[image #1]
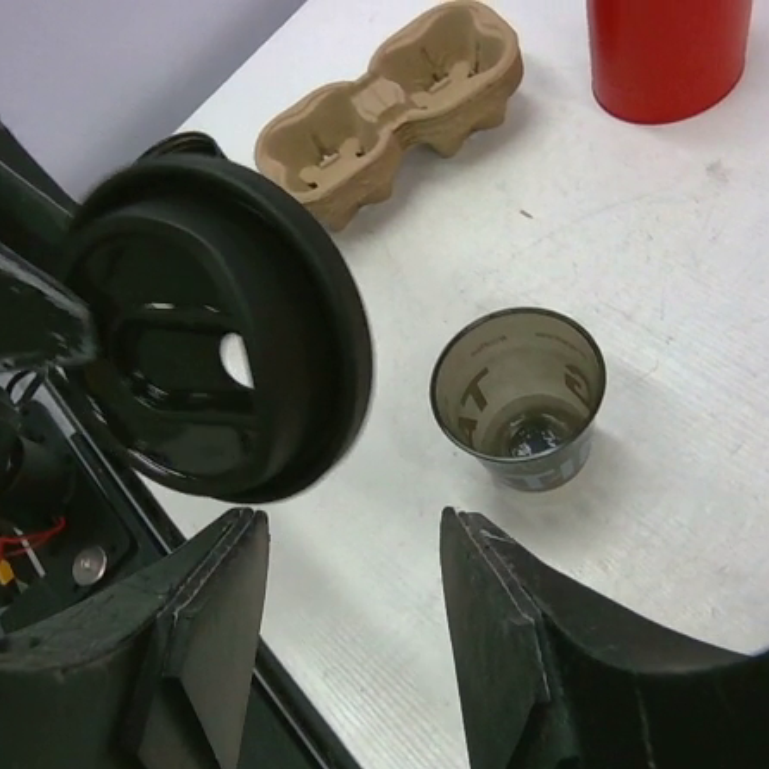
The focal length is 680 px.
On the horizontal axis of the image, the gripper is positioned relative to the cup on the left.
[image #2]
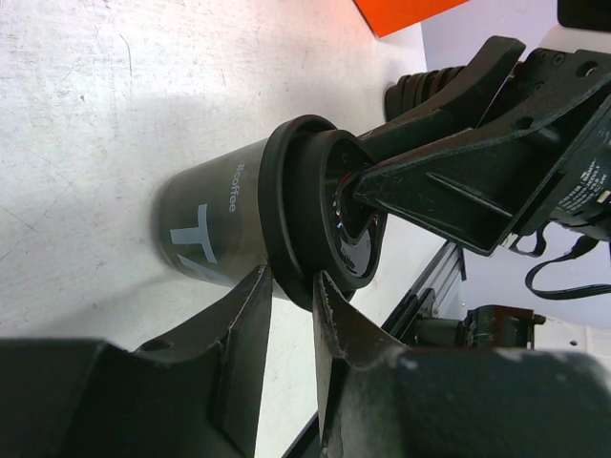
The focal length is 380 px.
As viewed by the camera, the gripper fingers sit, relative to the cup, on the right.
